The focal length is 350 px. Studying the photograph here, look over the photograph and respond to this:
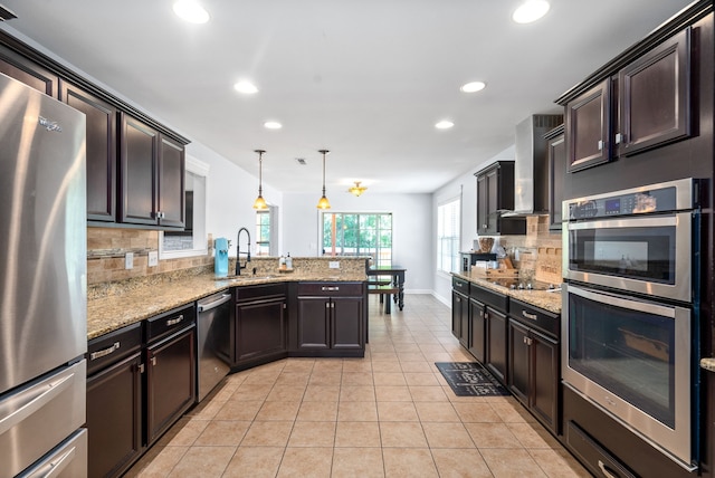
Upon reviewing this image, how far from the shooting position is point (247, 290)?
346 cm

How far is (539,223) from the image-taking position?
379cm

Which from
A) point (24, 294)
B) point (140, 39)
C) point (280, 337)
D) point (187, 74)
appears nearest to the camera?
point (24, 294)

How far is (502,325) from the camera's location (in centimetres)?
300

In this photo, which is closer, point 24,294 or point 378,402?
point 24,294

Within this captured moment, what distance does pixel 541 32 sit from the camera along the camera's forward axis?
6.36ft

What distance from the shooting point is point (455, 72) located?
7.90 feet

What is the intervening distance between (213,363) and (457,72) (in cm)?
296

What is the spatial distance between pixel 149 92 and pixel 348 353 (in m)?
3.05

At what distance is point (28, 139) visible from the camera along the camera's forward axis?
1.21m

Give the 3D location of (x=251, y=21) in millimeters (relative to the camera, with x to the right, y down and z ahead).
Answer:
(-553, -1139, 1848)

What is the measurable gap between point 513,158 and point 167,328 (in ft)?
13.7

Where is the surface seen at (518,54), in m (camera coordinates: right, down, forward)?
(1.00, -1.14, 2.18)

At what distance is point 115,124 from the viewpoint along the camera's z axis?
7.34 ft

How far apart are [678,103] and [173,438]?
3265 mm

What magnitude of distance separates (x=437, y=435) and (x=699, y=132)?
217 cm

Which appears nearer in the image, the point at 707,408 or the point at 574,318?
the point at 707,408

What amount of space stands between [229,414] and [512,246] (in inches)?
143

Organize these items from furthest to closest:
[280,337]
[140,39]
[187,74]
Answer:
[280,337] → [187,74] → [140,39]

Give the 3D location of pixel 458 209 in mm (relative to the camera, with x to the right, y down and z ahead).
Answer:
(1907, -558, 6648)

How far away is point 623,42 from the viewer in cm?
204

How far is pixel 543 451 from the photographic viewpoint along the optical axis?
87.1 inches

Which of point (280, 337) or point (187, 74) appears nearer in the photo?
point (187, 74)
